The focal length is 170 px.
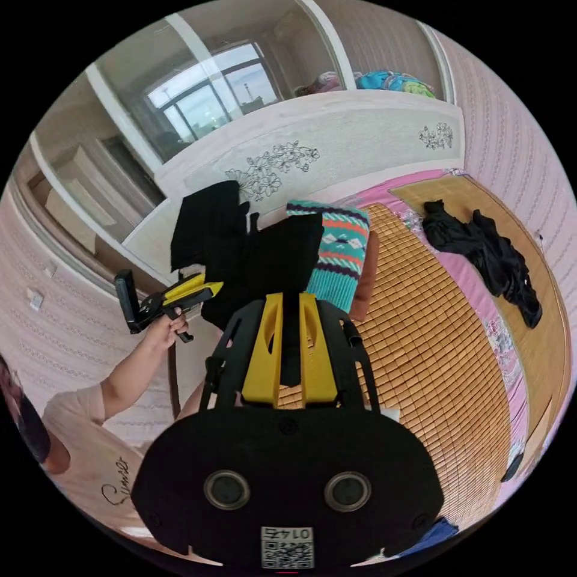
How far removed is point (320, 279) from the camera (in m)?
0.466

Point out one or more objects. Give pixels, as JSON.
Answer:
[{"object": "teal patterned knit", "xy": [337, 253]}, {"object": "crumpled black garment", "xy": [481, 246]}, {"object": "pants", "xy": [276, 258]}, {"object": "bamboo mat", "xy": [433, 360]}, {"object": "headboard", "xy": [337, 144]}]
